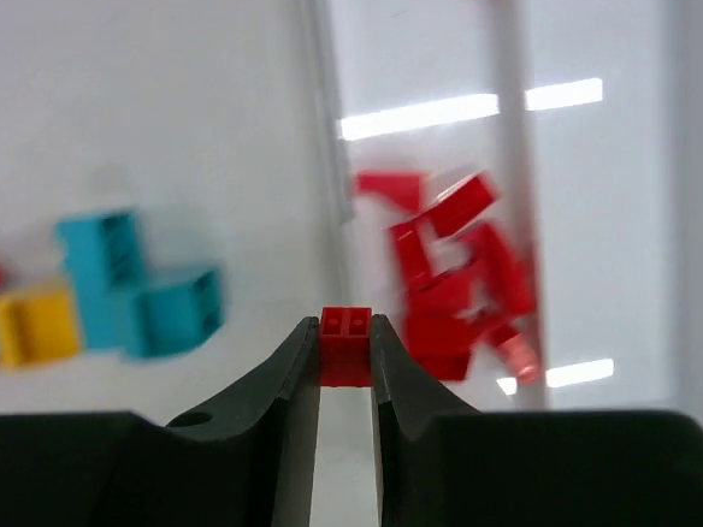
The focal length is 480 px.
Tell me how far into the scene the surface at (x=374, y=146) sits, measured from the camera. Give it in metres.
0.230 m

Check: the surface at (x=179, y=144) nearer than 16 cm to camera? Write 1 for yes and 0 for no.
0

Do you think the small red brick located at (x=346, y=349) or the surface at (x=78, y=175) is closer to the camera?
The small red brick located at (x=346, y=349)

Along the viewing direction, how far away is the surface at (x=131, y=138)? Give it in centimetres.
24.6 cm

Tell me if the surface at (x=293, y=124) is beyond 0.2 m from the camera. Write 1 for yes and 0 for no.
1

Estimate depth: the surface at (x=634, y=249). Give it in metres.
0.231 m

